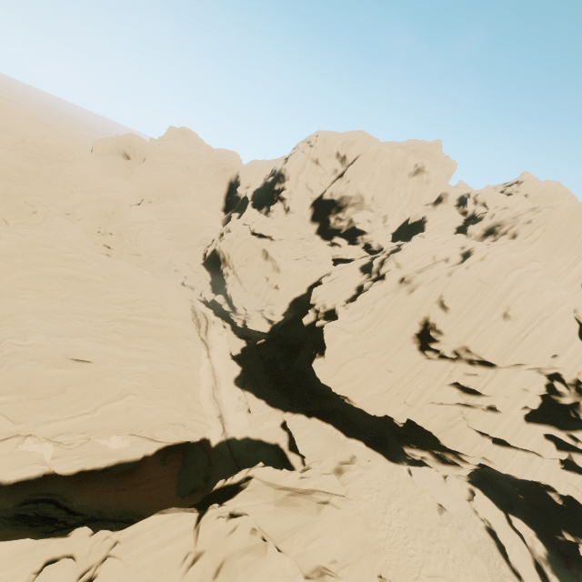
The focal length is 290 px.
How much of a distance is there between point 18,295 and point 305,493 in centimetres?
3117

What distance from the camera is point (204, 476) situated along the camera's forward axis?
3488cm

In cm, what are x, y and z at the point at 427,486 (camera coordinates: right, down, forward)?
(1962, 2796, 4172)

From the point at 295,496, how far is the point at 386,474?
34.2 feet

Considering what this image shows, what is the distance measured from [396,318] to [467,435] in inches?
597

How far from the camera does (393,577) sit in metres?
16.7

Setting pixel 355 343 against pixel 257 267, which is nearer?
pixel 355 343

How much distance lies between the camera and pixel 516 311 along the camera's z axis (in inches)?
1163

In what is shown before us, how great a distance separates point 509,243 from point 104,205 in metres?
67.1

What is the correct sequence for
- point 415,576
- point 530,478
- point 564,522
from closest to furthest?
point 415,576, point 530,478, point 564,522

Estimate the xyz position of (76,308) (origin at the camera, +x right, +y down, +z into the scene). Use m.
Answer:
(-22.24, 1.84, 30.22)

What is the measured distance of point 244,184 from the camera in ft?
223

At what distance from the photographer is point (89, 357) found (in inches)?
1089

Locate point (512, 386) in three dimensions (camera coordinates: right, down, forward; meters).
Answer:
(23.80, 10.31, 31.28)

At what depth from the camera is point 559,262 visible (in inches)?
1358

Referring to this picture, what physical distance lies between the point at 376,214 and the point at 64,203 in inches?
2273

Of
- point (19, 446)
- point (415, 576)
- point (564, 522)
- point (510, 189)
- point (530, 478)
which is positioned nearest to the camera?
point (415, 576)

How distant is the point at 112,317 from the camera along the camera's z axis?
105 feet

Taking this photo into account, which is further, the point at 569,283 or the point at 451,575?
the point at 569,283

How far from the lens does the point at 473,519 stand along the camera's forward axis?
1564 inches

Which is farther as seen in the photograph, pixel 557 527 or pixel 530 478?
pixel 557 527

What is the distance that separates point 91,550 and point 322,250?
50883 millimetres

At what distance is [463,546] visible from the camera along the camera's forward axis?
73.4 feet
